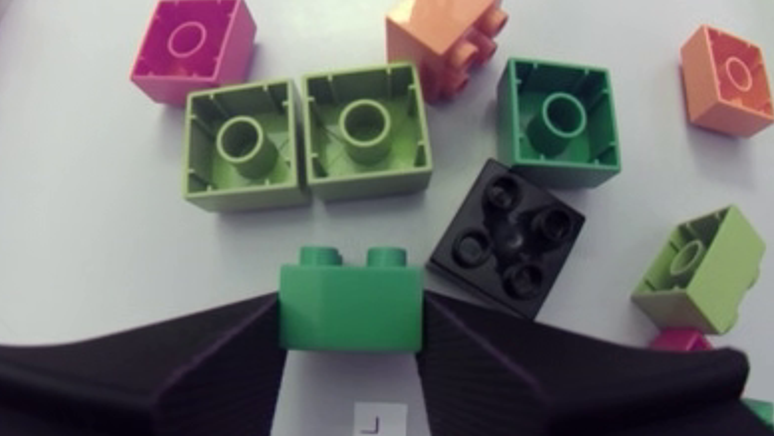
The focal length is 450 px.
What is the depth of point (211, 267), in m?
0.132
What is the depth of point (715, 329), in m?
0.084
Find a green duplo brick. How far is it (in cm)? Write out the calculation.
Pixel: (353, 299)
Endpoints: (279, 299), (422, 299)
Apparent size = 422 - 279 = 143 px
True size ≈ 3.1 cm
Depth = focal length × true size / apparent size = 450 × 3.1 / 143 = 9.8 cm
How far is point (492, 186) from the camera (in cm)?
11.2
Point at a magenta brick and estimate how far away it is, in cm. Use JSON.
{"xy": [190, 46], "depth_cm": 13.7}
